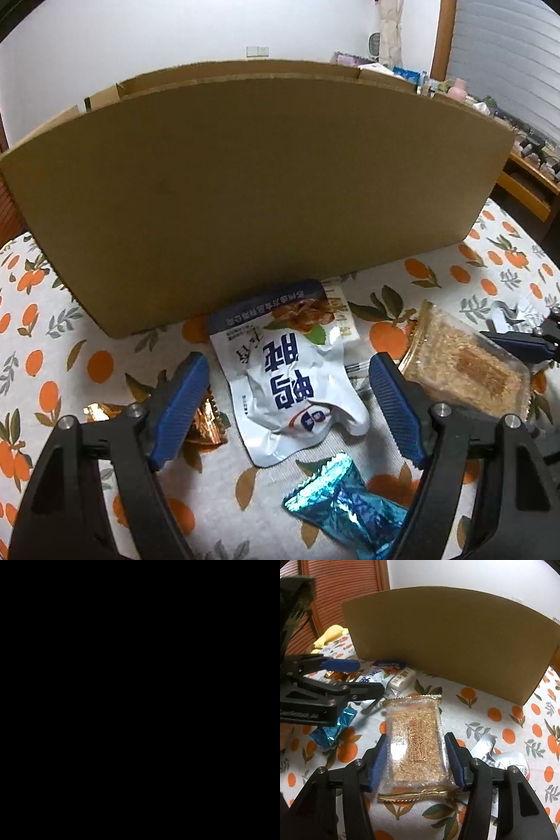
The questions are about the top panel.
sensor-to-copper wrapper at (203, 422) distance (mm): 106
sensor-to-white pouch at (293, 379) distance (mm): 109
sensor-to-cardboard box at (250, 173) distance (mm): 93
